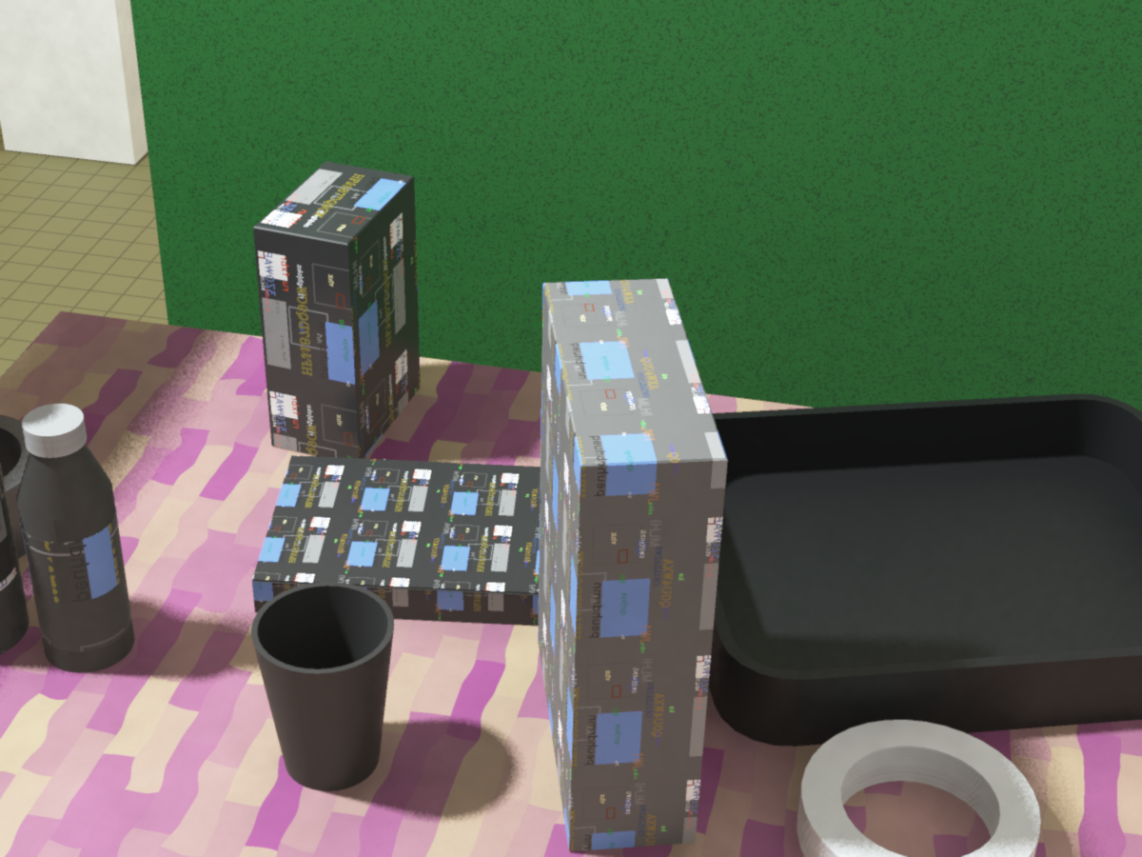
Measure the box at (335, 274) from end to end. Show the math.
Real size ≈ 18.5 cm
Opposite edges: (332, 163), (341, 457)
Size in the image = √((341 − 332)² + (457 − 163)²) = 294 px
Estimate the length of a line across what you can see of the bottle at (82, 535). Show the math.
Real size ≈ 4.7 cm
Opposite edges: (24, 546), (118, 529)
Size in the image = √((118 − 24)² + (546 − 529)²) = 96 px
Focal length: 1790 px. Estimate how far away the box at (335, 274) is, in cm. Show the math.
Distance = focal length × real size / size in the image = 1790 × 18.5 / 294 = 112.6 cm
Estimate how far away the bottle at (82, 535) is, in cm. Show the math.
Distance = focal length × real size / size in the image = 1790 × 4.7 / 96 = 87.6 cm
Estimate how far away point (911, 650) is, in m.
0.98
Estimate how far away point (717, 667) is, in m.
0.94
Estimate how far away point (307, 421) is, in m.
1.12
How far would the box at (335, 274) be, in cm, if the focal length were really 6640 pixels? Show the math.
Distance = focal length × real size / size in the image = 6640 × 18.5 / 294 = 417.8 cm
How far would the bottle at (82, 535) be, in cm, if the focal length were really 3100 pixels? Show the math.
Distance = focal length × real size / size in the image = 3100 × 4.7 / 96 = 151.8 cm
